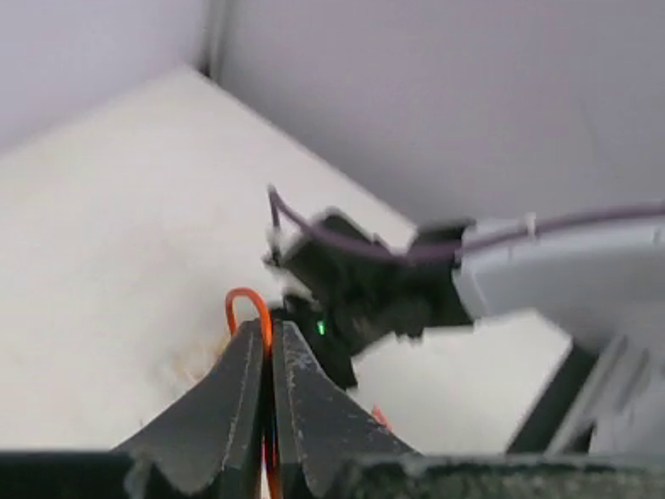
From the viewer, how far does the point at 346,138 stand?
1018 mm

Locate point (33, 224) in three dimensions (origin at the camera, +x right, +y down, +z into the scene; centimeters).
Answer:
(-35.9, -2.9, 76.8)

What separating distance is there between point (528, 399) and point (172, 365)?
16.29 inches

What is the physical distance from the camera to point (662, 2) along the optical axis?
69.5 cm

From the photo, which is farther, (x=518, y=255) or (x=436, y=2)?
(x=436, y=2)

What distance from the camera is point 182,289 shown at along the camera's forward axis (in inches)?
30.09

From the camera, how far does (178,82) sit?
3.339 feet

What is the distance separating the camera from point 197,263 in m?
0.796

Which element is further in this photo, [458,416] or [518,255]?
[458,416]

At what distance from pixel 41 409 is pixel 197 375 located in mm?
159

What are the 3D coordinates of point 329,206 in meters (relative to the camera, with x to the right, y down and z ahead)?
(-0.005, -0.059, 0.926)

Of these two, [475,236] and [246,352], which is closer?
[246,352]

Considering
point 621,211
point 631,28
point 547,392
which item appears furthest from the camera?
point 547,392

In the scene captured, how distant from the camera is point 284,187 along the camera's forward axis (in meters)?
0.921

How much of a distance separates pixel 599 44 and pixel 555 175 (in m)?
0.170

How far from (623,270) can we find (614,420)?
205 millimetres

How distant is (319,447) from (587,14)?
0.768 metres

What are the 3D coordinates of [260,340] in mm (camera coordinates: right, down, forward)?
(-14, 17, 128)

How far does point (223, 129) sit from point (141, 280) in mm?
308

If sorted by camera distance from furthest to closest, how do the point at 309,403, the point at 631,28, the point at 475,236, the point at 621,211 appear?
the point at 631,28 > the point at 475,236 > the point at 621,211 > the point at 309,403

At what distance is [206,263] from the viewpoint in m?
0.799

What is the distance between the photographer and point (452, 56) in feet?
2.801

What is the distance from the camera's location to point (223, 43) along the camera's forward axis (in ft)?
3.481
